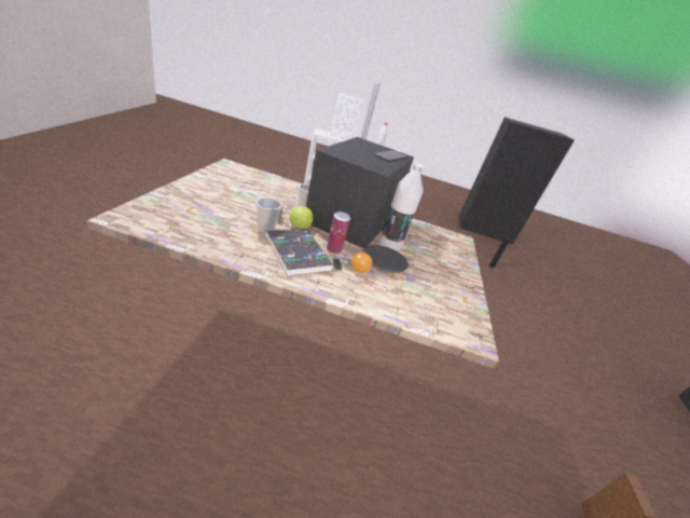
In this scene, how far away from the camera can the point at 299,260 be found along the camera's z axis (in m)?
1.001

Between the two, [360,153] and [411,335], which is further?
[360,153]

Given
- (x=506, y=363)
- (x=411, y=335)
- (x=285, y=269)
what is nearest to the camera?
(x=411, y=335)

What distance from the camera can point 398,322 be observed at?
908mm

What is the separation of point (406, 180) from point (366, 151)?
0.226 metres

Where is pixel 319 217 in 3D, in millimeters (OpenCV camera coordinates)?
(-92, -150, 1209)

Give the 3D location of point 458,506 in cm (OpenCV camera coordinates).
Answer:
(48.8, 106.1, 143.1)

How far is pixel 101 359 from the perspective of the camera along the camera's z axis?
5.265 feet

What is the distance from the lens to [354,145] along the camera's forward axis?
1.266 m

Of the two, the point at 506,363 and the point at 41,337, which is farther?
the point at 506,363

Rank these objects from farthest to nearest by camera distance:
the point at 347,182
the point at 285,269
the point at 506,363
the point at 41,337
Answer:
1. the point at 506,363
2. the point at 41,337
3. the point at 347,182
4. the point at 285,269

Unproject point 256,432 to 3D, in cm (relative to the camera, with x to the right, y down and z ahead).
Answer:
(-39.8, 77.4, 149.2)

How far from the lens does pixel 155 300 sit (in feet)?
6.508

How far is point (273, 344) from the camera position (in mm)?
1914

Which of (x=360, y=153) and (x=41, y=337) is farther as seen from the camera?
(x=41, y=337)

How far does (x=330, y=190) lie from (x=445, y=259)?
507mm

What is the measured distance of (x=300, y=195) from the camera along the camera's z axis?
128.1 centimetres

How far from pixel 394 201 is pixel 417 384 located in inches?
48.15

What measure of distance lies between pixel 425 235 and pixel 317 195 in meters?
0.501

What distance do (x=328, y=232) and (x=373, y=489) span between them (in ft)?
3.613

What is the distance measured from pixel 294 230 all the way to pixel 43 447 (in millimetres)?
1274

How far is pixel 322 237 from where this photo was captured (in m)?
1.187

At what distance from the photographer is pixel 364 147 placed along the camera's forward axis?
4.189 ft
